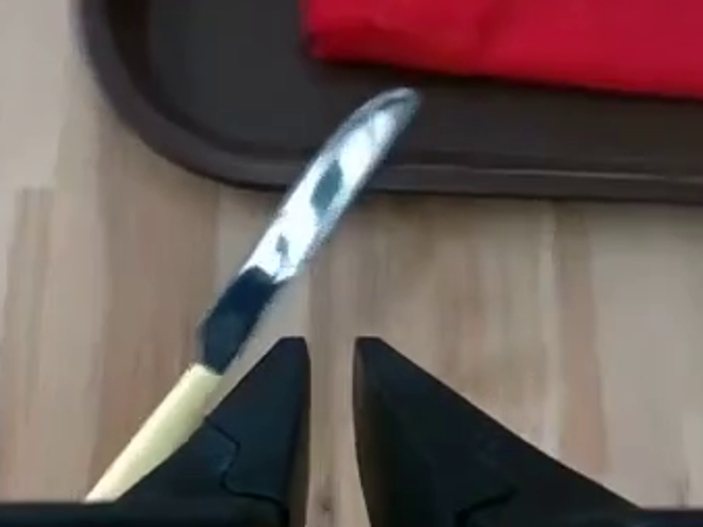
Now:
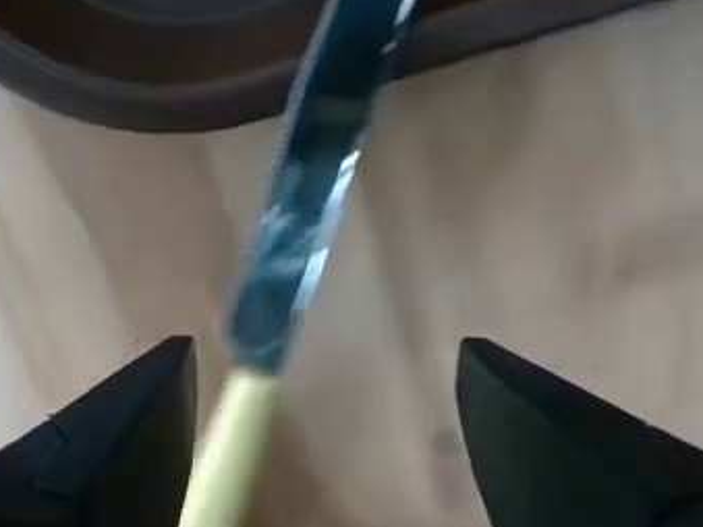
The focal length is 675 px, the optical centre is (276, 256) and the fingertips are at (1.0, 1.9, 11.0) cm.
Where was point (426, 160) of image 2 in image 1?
[359, 270]
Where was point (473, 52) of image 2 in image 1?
[402, 195]
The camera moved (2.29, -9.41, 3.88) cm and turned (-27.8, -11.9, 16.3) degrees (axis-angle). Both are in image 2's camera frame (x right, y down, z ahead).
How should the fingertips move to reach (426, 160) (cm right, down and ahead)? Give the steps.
In image 1: (359, 270)
Lens distortion: small
Without the rotation = (359, 270) rotated by (27.8, 11.9, -16.3) degrees = (477, -141)
Parallax in y = -141 - 160 = -301 px
Pixels from centre = -141 - 256 = -397 px
Depth = (focal length × move down - pixels from centre × move ahead) / parallax = (675 × (-9.41) - (-397) × 3.88) / (-301) = (-6351.75 - (-1540.36)) / (-301) = -4811.39 / (-301) = 16.0 cm
Right of the camera = (x - centre x) × depth / focal length = (426 - 276) × 16.0 / 675 = 3.6 cm
Down from the camera = (y - centre y) × depth / focal length = (160 - 256) × 16.0 / 675 = -2.3 cm
Offset = (right, down, depth) - fingertips = (3.6, -2.3, 16.0) - (1.0, 1.9, 11.0) = (2.6, -4.2, 5.0) cm
If I closed now, would that point be between the fingertips? no
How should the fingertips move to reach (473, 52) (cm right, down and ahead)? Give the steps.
In image 1: (402, 195)
Lens distortion: small
Without the rotation = (402, 195) rotated by (27.8, 11.9, -16.3) degrees = (515, -267)
Parallax in y = -267 - 52 = -319 px
Pixels from centre = -267 - 256 = -523 px
Depth = (focal length × move down - pixels from centre × move ahead) / parallax = (675 × (-9.41) - (-523) × 3.88) / (-319) = (-6351.75 - (-2029.24)) / (-319) = -4322.51 / (-319) = 13.6 cm
Right of the camera = (x - centre x) × depth / focal length = (473 - 276) × 13.6 / 675 = 4.0 cm
Down from the camera = (y - centre y) × depth / focal length = (52 - 256) × 13.6 / 675 = -4.1 cm
Offset = (right, down, depth) - fingertips = (4.0, -4.1, 13.6) - (1.0, 1.9, 11.0) = (3.0, -6.0, 2.6) cm
If I closed now, would that point be between the fingertips? no
